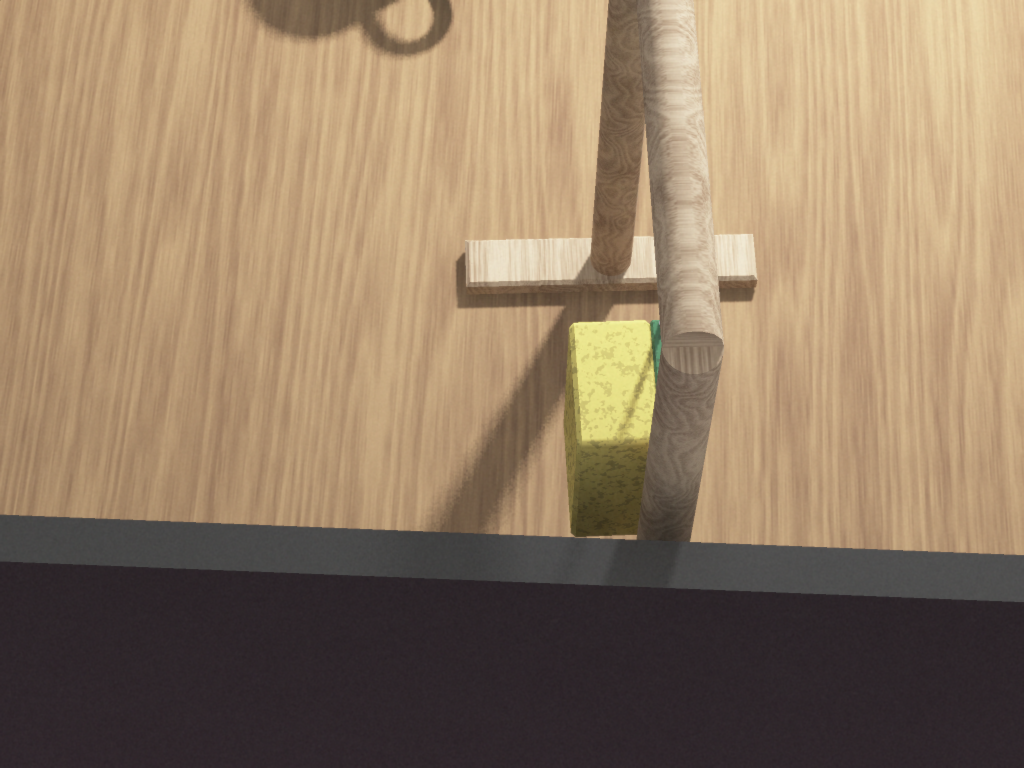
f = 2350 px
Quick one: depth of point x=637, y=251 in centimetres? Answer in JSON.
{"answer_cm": 129.6}
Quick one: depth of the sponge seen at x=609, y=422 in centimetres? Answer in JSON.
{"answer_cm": 95.8}
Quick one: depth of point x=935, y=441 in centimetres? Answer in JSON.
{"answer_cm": 125.4}
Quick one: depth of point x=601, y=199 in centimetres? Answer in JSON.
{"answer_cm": 122.8}
